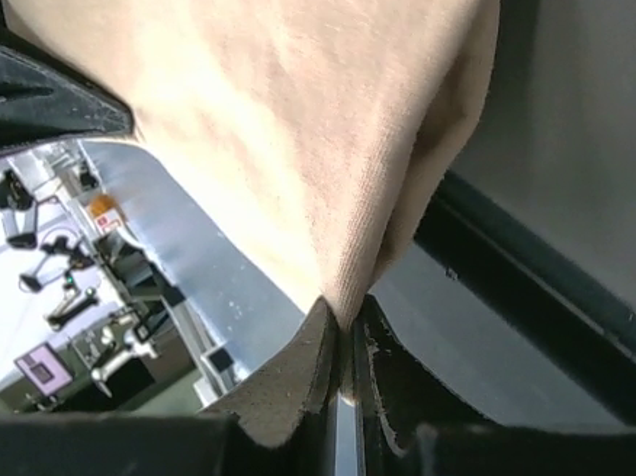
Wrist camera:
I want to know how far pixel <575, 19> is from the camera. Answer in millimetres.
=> around 96 millimetres
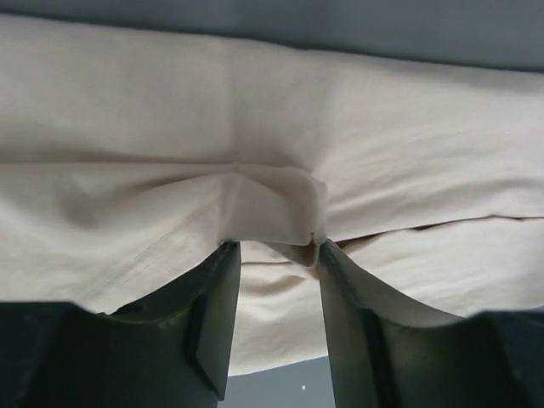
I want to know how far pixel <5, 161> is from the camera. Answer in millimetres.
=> around 126 millimetres
